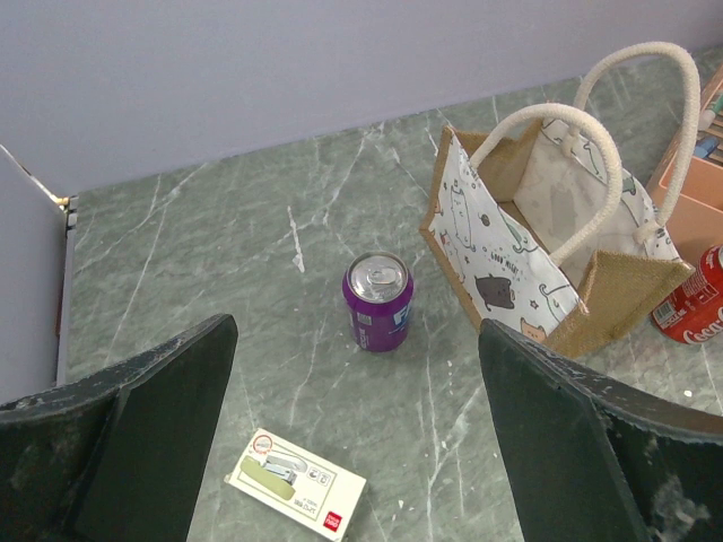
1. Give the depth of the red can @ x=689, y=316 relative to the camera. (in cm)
around 42.9 cm
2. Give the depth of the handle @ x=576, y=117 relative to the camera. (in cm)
around 28.7 cm
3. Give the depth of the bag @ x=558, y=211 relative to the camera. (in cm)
around 49.2 cm
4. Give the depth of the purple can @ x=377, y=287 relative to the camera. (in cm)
around 38.8 cm
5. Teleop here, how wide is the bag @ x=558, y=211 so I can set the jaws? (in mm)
around 253 mm
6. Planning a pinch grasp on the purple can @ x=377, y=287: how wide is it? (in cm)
around 5.6 cm
